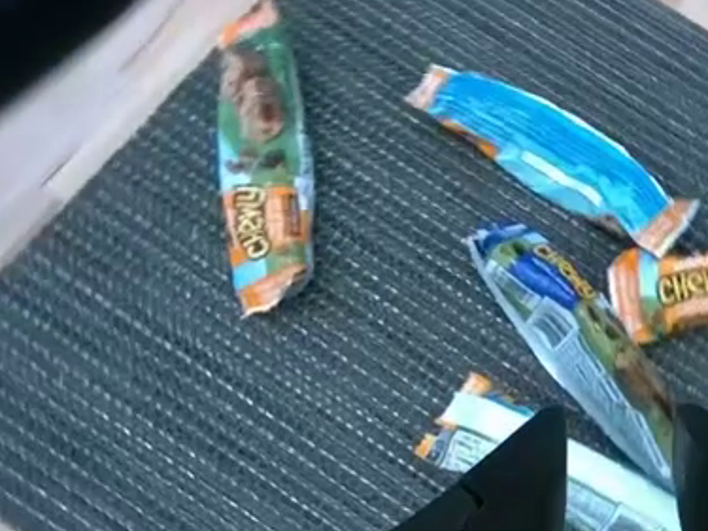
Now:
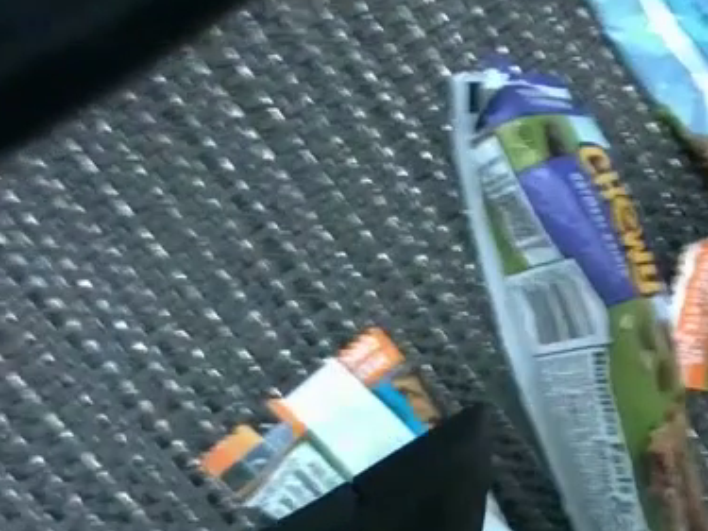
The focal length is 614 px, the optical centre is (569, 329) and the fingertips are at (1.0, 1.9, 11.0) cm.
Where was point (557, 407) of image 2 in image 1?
[575, 374]
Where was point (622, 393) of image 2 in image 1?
[594, 348]
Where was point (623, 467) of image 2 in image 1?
[612, 385]
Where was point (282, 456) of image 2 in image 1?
[449, 440]
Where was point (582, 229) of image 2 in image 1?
[544, 281]
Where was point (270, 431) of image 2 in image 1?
[440, 432]
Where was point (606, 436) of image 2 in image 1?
[599, 374]
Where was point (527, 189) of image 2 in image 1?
[514, 273]
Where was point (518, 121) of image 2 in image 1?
[498, 247]
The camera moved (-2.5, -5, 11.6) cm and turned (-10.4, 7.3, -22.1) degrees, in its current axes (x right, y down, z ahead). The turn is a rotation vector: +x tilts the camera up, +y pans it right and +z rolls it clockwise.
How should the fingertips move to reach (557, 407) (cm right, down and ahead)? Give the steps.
In image 1: (575, 374)
Lens distortion: small
Without the rotation = (575, 374) rotated by (10.4, -7.3, 22.1) degrees = (502, 249)
Shift in y = 249 - 407 = -158 px
Pixels from centre = 249 - 329 = -80 px
Depth = (focal length * move down - pixels from centre * move ahead) / shift = (614 * (-5) - (-80) * 11.6) / (-158) = (-3070 - (-928)) / (-158) = -2142 / (-158) = 13.6 cm
Right of the camera = (x - centre x) * depth / focal length = (557 - 569) * 13.6 / 614 = -0.3 cm
Down from the camera = (y - centre y) * depth / focal length = (407 - 329) * 13.6 / 614 = 1.7 cm
From the fingertips = (right, down, depth) - fingertips = (-0.3, 1.7, 13.6) - (1.0, 1.9, 11.0) = (-1.3, -0.2, 2.6) cm
Would the fingertips close on that exact spot? no
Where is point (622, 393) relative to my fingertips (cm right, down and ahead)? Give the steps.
In image 1: (594, 348)
Lens distortion: small
Without the rotation = (594, 348) rotated by (10.4, -7.3, 22.1) degrees = (530, 231)
Shift in y = 231 - 393 = -162 px
Pixels from centre = 231 - 329 = -98 px
Depth = (focal length * move down - pixels from centre * move ahead) / shift = (614 * (-5) - (-98) * 11.6) / (-162) = (-3070 - (-1136.8)) / (-162) = -1933.2 / (-162) = 11.9 cm
Right of the camera = (x - centre x) * depth / focal length = (622 - 569) * 11.9 / 614 = 1.0 cm
Down from the camera = (y - centre y) * depth / focal length = (393 - 329) * 11.9 / 614 = 1.2 cm
From the fingertips = (right, down, depth) - fingertips = (1.0, 1.2, 11.9) - (1.0, 1.9, 11.0) = (0.0, -0.7, 0.9) cm
Would the fingertips close on that exact spot? maybe
